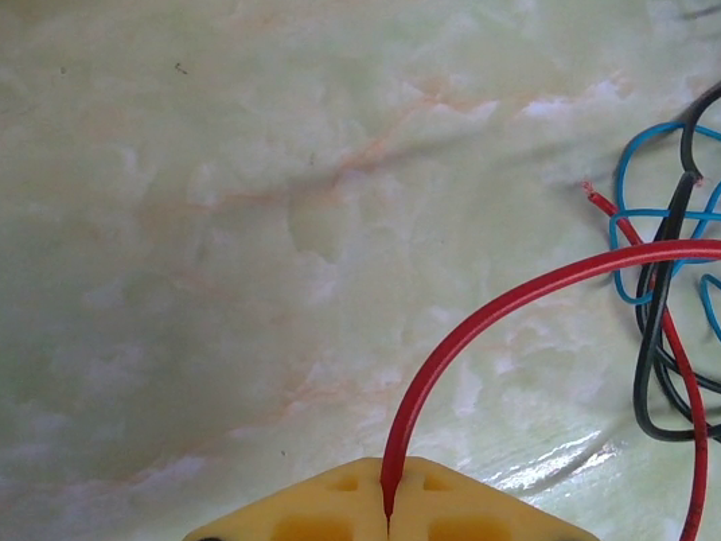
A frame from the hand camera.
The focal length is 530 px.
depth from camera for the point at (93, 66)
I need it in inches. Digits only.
6
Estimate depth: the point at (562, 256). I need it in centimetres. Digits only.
16
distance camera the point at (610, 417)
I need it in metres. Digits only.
0.16
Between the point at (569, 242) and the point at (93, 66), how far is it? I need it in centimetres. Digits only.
14
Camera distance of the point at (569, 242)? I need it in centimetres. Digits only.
16
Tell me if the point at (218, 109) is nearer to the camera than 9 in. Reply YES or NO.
YES
